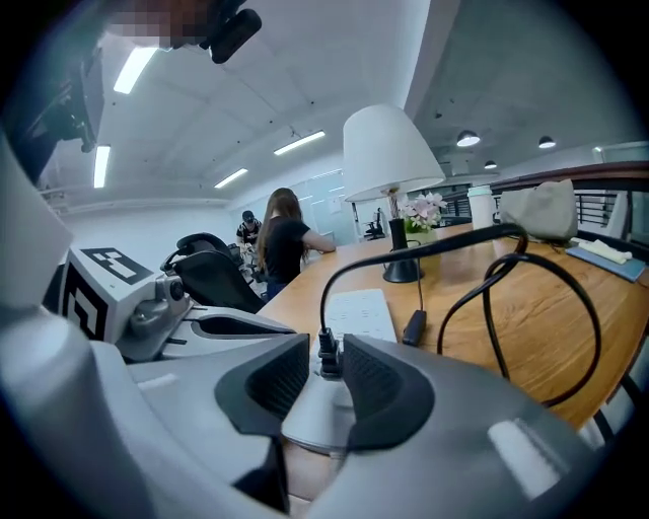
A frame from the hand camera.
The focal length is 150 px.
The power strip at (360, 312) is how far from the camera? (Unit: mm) 195 millimetres.
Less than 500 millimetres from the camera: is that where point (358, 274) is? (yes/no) yes
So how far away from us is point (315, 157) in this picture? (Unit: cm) Point (315, 157) sits about 382 centimetres away.
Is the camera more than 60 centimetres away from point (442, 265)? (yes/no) no
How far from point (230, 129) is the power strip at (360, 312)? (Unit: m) Around 4.34 metres, point to point.
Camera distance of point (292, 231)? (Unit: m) 0.80 metres, roughly.
